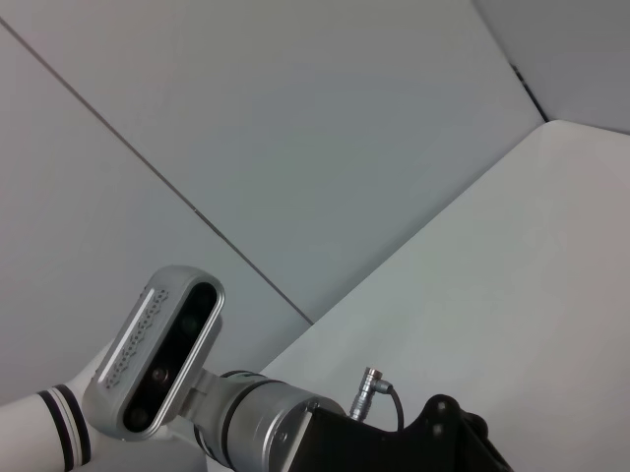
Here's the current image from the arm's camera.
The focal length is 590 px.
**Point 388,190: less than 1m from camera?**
Yes.

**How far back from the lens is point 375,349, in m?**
0.651

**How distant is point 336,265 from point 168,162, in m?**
0.250

